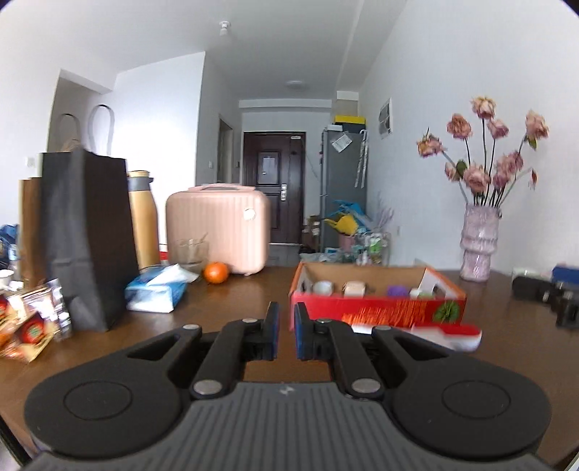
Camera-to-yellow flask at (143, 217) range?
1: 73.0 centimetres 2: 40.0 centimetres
1
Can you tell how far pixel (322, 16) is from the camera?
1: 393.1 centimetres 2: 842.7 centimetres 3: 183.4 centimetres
3
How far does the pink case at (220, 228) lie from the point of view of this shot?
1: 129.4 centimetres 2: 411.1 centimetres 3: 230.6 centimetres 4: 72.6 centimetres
4
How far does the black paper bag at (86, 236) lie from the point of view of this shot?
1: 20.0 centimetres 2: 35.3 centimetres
2
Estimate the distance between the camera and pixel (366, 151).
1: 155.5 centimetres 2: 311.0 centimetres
2
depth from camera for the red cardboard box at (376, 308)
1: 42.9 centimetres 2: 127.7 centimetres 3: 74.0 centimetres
1
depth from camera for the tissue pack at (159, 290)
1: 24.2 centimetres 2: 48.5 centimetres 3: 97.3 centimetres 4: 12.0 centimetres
2
